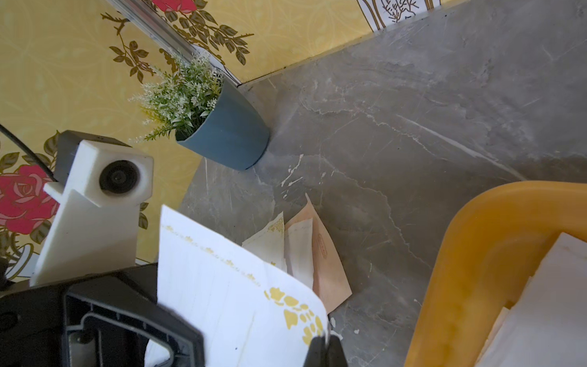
**Question:** Check whether the spot at pixel (477, 57) lies at a greater depth than the spot at pixel (465, 333). True or false?
**Answer:** True

**Question:** Check whether the spot at pixel (193, 141) lies at a greater depth than the spot at pixel (66, 255). True or false?
**Answer:** True

**Question:** Check whether the spot at pixel (565, 93) lies at a greater depth than the spot at pixel (241, 327). True or false?
**Answer:** True

**Question:** I'd like the distance from the camera to the spot at pixel (455, 259). Tell me briefly.
**Answer:** 17.6 cm.

